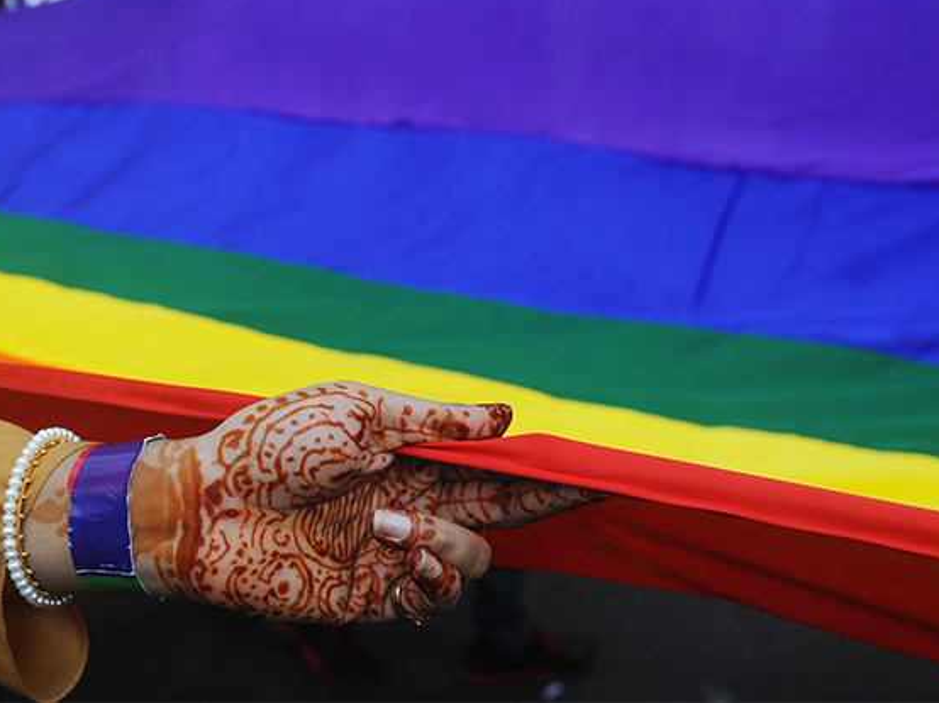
From the look of it, the beaded bracelet at (x=19, y=514) is 515 millimetres from the camera.
Of the pair the blue wristband and pixel (x=780, y=336), the one farther out is pixel (x=780, y=336).
From the viewpoint of this photo, pixel (x=44, y=536) is 517 millimetres away.
In the real scene, the beaded bracelet at (x=19, y=514) and the blue wristband at (x=104, y=517) are separated by 34 millimetres, point to point.
In camera coordinates, pixel (x=256, y=509) has a depth of 525 millimetres.
The estimated depth of pixel (x=583, y=327) from the camera is 738 millimetres.
